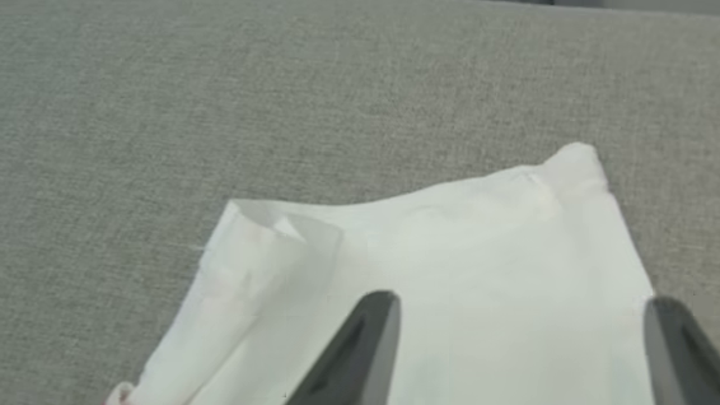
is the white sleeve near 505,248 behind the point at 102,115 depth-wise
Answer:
No
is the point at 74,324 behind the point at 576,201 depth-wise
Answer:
Yes
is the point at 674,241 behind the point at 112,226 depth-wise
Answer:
No
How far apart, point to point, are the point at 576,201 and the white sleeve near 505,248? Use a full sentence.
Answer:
Going straight from the point at 576,201 to the white sleeve near 505,248 covers 24 mm.
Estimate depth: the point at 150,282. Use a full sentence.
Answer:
In camera coordinates, the point at 150,282 has a depth of 193 mm.
